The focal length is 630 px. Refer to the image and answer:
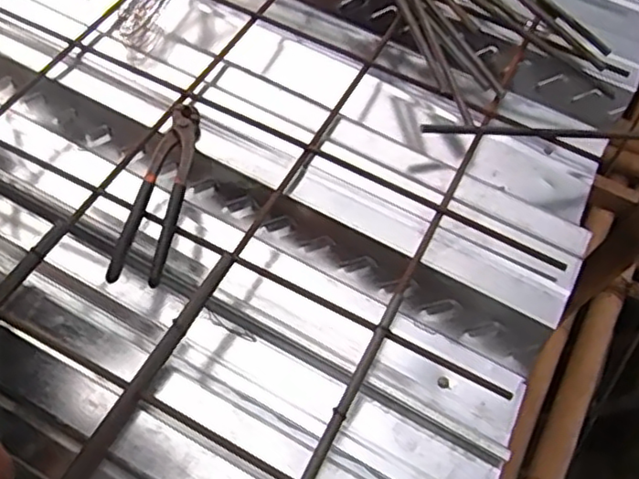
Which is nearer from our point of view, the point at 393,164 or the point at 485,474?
the point at 485,474

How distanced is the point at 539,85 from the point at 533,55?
4.1cm

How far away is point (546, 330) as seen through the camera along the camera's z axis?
593 mm

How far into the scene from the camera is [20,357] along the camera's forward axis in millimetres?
534

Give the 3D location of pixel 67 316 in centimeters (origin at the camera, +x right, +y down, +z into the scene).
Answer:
(-22.7, 6.9, 56.1)

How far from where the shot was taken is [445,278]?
24.31 inches

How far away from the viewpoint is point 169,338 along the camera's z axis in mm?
533

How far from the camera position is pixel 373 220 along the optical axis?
0.67 m

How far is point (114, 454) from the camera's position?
49.2 centimetres

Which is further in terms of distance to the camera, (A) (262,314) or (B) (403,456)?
(A) (262,314)

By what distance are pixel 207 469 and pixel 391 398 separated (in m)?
0.19

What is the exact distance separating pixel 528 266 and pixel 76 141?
0.52 metres

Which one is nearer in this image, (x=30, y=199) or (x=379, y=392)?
(x=379, y=392)

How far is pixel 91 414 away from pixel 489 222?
42.0cm

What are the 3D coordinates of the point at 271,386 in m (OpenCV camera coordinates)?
(-0.045, 0.140, 0.599)

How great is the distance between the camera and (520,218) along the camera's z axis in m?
0.66

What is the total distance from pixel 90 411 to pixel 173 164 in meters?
0.28

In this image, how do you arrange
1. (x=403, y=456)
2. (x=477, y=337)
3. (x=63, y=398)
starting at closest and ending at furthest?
(x=63, y=398)
(x=403, y=456)
(x=477, y=337)

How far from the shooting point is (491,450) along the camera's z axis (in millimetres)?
564

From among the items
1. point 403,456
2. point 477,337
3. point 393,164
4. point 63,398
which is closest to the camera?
point 63,398

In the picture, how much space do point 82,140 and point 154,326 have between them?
0.837ft

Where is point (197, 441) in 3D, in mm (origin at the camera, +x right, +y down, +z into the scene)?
(-99, 164, 507)

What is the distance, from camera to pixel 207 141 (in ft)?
2.30
